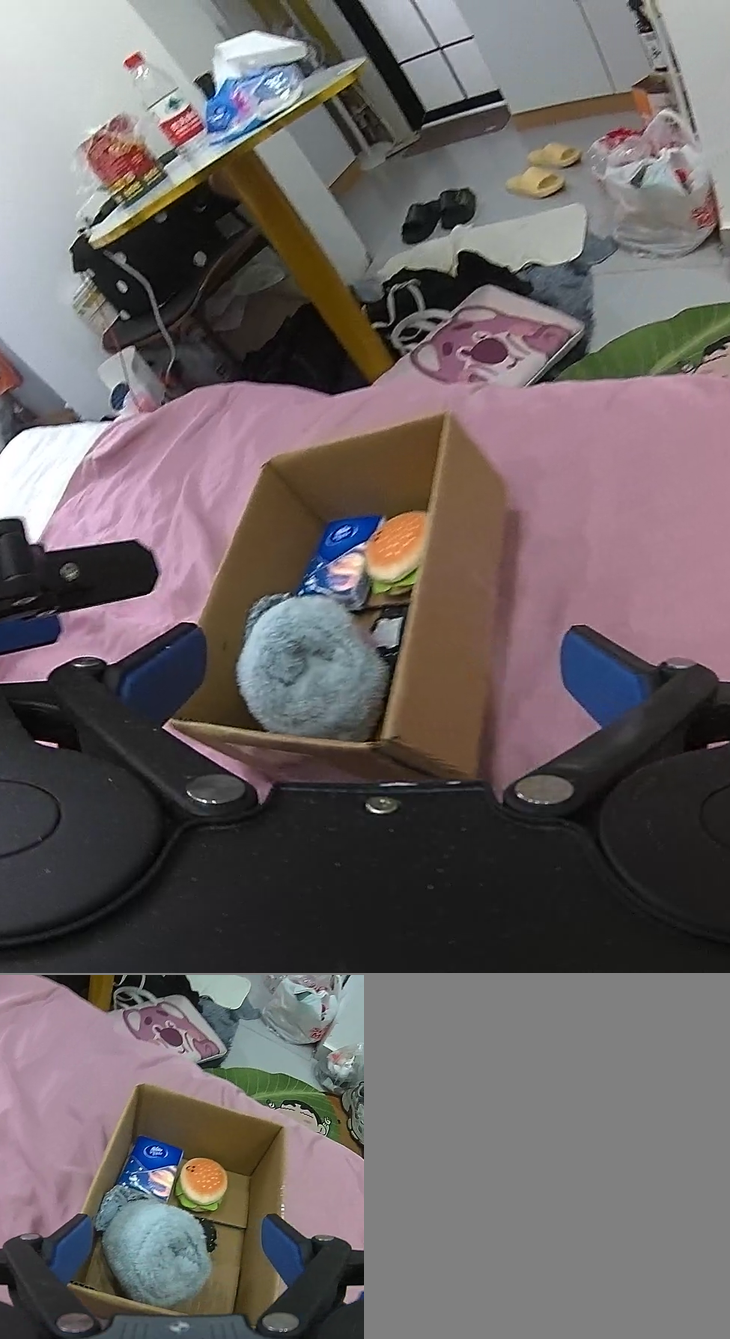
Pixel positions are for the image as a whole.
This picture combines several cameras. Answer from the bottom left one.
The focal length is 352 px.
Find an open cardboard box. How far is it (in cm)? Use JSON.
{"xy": [269, 1171], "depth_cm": 31.7}
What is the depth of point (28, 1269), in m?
0.080
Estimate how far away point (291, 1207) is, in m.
0.374
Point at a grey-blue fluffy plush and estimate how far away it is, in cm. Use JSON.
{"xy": [156, 1258], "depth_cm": 23.5}
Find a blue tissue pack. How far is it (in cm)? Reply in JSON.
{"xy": [152, 1167], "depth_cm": 33.6}
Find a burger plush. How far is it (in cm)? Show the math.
Pixel: (202, 1184)
Edge pixels: (178, 1177), (225, 1193)
Size in the image = √((225 − 178)² + (1193 − 1177)²) = 50 px
Physical size ≈ 4.7 cm
Depth = focal length × physical size ÷ size in the image = 352 × 4.7 ÷ 50 = 33.1 cm
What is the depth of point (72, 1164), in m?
0.346
